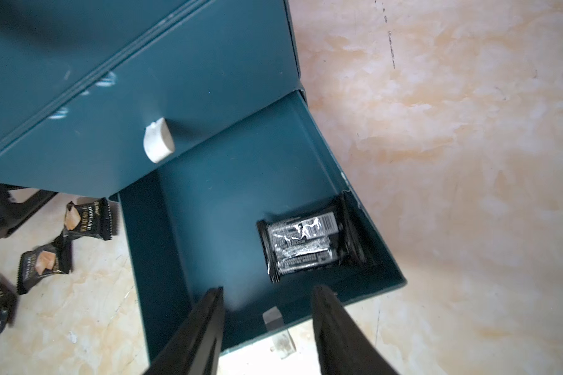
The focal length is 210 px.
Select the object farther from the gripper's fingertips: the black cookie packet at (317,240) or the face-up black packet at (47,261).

face-up black packet

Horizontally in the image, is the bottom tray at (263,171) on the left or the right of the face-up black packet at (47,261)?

right

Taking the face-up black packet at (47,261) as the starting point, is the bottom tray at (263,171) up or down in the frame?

up

